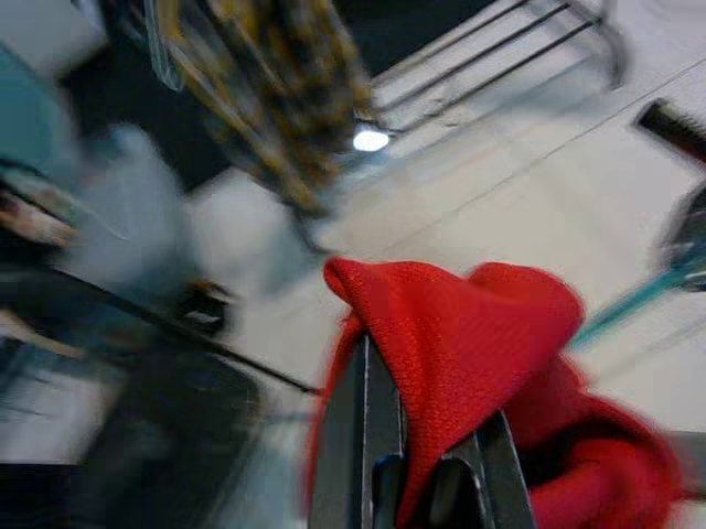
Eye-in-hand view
The distance from the camera to the spot at [477, 342] comes out to 7.5 cm.
The spot at [487, 322] lies at roughly 7.9 cm from the camera.
The camera is separated from the spot at [292, 23] by 102.8 cm.
